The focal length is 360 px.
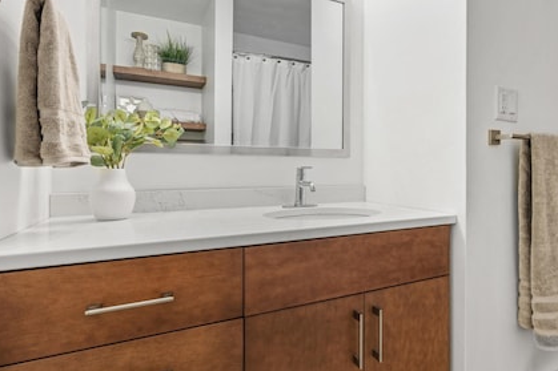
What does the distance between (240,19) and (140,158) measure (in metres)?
0.71

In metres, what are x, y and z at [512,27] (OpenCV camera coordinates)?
(0.85, -0.57, 1.24)

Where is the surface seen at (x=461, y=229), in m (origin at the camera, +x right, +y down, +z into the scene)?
(0.63, 0.15, 1.17)

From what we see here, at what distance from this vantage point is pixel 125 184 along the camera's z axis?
1.19 meters

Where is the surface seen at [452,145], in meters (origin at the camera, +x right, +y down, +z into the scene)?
(0.60, -0.14, 1.20)

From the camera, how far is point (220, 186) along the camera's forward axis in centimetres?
151

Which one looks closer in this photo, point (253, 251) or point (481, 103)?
point (253, 251)

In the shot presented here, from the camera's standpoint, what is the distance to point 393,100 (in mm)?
1519

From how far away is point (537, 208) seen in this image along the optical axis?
119 cm

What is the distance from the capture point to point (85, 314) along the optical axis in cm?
77

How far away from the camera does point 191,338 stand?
2.80 ft

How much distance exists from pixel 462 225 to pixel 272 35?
3.65ft

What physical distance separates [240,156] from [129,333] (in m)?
0.87

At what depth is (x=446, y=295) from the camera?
1177 millimetres

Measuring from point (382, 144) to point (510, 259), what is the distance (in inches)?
27.5

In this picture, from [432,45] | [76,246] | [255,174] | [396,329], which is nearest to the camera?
[76,246]

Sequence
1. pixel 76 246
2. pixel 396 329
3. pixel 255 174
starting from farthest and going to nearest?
pixel 255 174, pixel 396 329, pixel 76 246

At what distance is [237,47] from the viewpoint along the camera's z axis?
1.57 meters

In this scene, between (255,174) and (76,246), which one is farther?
(255,174)

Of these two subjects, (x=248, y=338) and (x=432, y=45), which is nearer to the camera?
(x=248, y=338)

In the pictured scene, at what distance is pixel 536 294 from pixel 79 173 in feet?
5.42

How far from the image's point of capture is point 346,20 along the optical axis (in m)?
1.70

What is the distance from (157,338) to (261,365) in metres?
0.27
